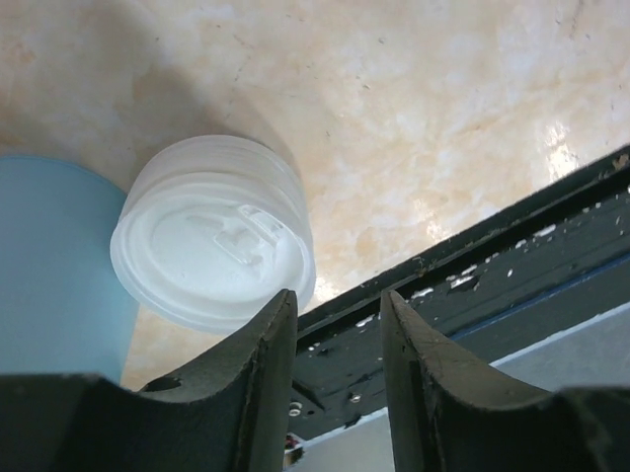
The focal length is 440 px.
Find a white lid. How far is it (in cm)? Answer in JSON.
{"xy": [212, 240], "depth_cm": 20.0}
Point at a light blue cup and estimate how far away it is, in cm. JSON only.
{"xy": [18, 306], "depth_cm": 16.9}
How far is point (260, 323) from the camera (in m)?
0.11
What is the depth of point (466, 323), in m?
0.34
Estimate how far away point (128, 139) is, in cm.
21.6
